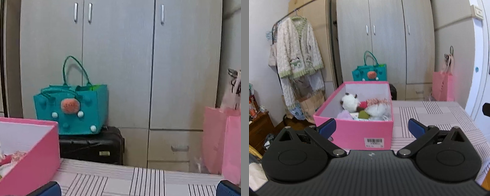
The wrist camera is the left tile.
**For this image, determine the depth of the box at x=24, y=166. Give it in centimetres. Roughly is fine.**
About 36 cm

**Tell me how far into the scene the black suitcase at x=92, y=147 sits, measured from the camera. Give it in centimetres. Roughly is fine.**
About 106 cm

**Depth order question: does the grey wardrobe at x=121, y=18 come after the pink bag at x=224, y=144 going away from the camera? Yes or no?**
Yes

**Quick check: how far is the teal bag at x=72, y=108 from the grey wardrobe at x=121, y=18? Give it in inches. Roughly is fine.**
About 20 in

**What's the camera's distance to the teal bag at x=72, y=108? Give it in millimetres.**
About 1029 mm

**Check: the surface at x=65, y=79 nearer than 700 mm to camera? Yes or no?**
No

